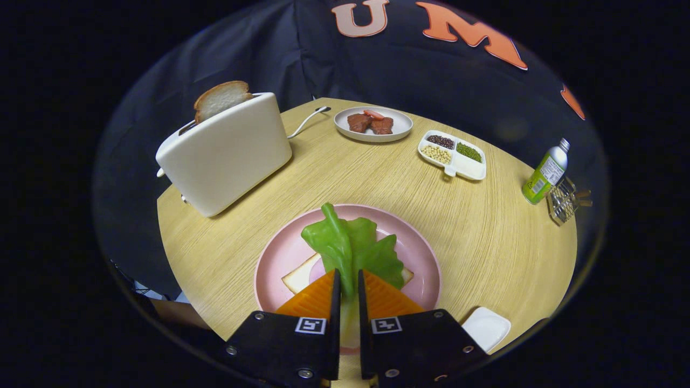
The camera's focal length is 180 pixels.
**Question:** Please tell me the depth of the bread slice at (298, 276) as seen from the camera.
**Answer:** 16.6 cm.

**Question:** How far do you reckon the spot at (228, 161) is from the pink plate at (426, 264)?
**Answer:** 31.1 cm.

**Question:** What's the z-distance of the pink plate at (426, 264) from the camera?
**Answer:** 17.5 cm.

